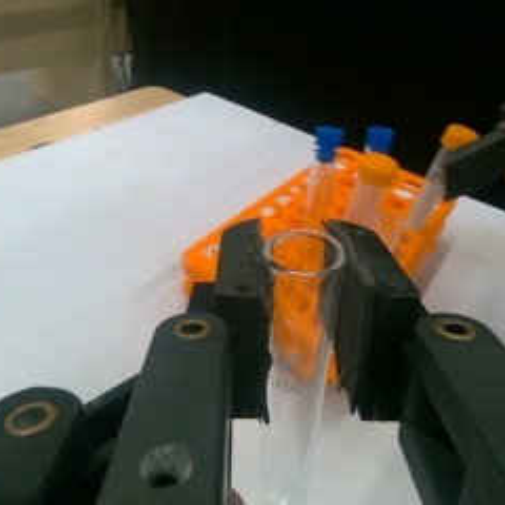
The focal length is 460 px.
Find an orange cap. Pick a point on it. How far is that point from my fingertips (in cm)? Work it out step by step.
Where the fingertips would meet: at (288, 260), depth ≈ 11.2 cm
Orange cap: at (377, 169), depth ≈ 24.8 cm
Forward = object depth − fingertip depth = 24.8 − 11.2 = 13.6 cm
Right of the fingertips ≈ 6.1 cm
Down from the fingertips ≈ -4.7 cm
Straight-line distance = √(forward² + right² + down²) = √(13.6² + 6.1² + (-4.7)²) = 15.6 cm
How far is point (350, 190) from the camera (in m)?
0.391
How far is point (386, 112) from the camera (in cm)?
113.8
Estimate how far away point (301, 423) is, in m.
0.098
